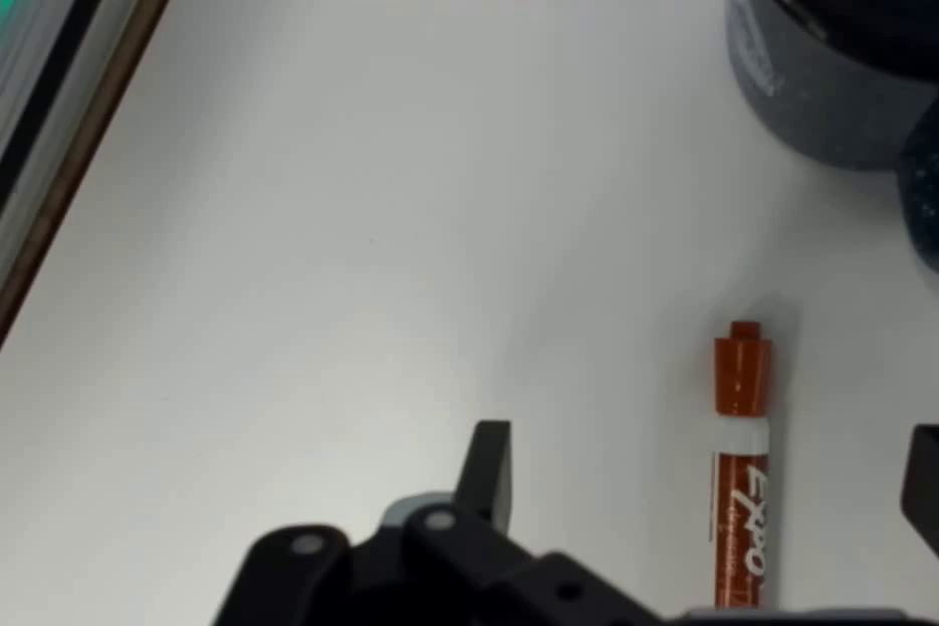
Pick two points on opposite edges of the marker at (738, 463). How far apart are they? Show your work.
Physical span ≈ 1.6 cm
Opposite edges: (714, 463), (767, 464)
Apparent span = √((767 − 714)² + (464 − 463)²) = 53 px
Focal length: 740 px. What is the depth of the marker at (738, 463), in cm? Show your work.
Distance from the camera = focal length × physical span / apparent span = 740 × 1.6 / 53 = 22.3 cm
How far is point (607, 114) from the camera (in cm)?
24.1
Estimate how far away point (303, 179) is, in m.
0.260
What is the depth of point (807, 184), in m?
0.231
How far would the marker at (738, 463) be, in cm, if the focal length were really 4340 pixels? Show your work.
Distance from the camera = focal length × physical span / apparent span = 4340 × 1.6 / 53 = 131.0 cm
